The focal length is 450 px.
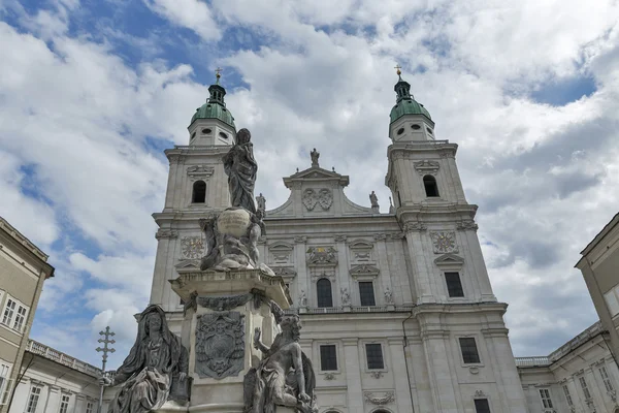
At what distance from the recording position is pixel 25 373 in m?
21.3

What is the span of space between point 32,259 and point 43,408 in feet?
25.1

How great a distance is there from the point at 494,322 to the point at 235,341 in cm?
2443

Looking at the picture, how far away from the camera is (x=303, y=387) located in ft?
20.2

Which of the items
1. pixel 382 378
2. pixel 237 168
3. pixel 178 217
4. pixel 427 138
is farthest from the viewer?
pixel 427 138

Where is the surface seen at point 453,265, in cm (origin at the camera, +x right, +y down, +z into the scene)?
(939, 387, 2934)

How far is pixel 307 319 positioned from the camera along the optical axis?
27156 millimetres

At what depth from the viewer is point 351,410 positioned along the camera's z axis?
24938mm

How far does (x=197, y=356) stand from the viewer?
6.54 metres

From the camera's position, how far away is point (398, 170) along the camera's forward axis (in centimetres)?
3350

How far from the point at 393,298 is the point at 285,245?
8.01 m

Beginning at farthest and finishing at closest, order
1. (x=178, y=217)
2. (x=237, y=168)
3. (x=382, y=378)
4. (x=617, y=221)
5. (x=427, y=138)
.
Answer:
(x=427, y=138), (x=178, y=217), (x=382, y=378), (x=617, y=221), (x=237, y=168)

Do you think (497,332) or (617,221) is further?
(497,332)

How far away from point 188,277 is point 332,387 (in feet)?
69.1

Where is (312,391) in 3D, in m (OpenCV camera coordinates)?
(0.04, 2.64, 6.41)

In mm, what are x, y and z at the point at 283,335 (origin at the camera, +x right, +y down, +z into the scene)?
(-374, 1827, 6395)

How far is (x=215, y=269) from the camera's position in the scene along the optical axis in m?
6.96

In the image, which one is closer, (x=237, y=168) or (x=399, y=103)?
(x=237, y=168)

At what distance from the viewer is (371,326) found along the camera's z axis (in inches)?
1077

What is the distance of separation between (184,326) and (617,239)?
22.4m

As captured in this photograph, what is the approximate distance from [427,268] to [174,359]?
24.5 meters

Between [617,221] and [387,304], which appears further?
[387,304]

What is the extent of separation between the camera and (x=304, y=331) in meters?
27.0
